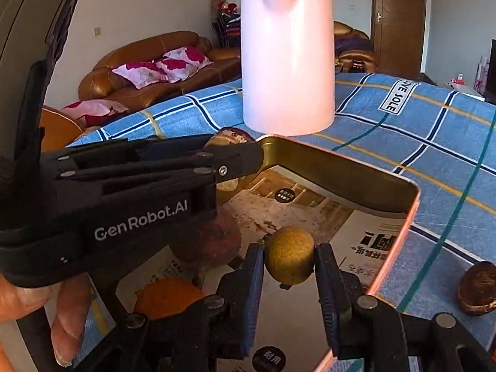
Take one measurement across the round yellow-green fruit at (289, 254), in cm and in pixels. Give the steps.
Physical size ~ 2.8 cm
Opposite edges: (289, 226), (289, 286)
Apparent size = 286 - 226 = 60 px
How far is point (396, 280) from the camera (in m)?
0.165
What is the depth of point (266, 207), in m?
0.229
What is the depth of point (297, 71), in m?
0.304
